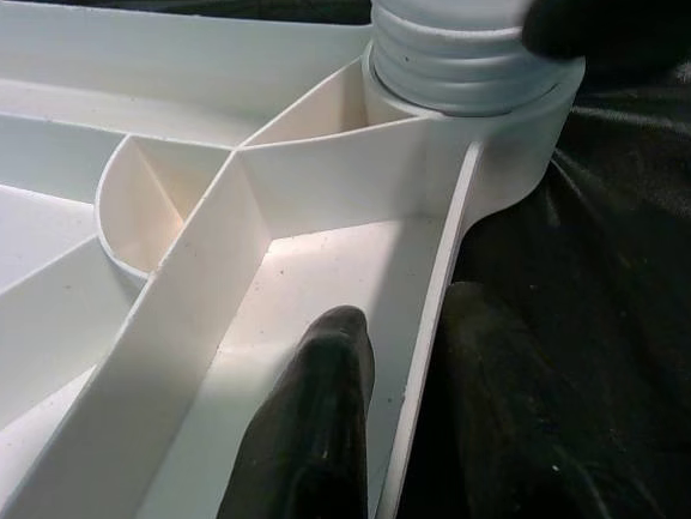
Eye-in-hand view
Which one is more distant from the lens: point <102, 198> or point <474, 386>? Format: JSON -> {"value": "point <102, 198>"}
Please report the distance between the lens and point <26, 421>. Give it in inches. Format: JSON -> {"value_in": 4.3}
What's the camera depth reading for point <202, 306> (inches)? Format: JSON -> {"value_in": 4.5}
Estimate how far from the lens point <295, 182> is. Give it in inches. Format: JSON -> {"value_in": 4.9}
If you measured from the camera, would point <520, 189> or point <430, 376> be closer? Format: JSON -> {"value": "point <430, 376>"}
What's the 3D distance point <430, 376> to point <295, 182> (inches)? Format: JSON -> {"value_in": 2.4}
